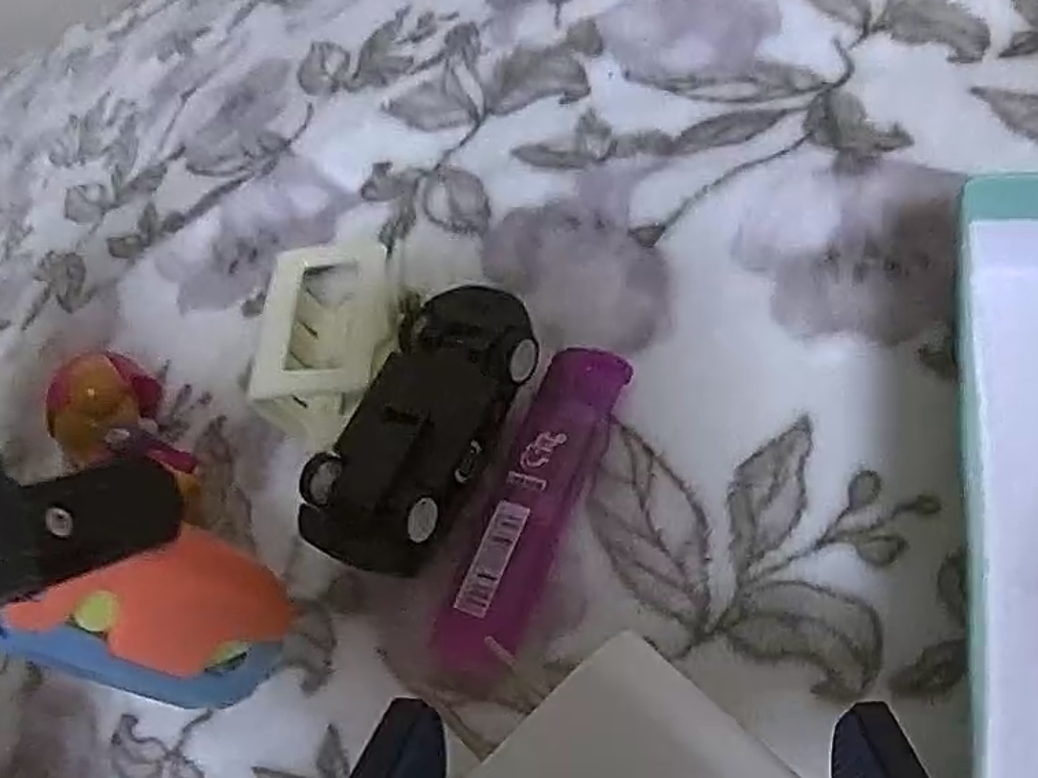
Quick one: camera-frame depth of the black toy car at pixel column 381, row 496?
approximately 0.179 m

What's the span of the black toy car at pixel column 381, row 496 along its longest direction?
approximately 0.075 m

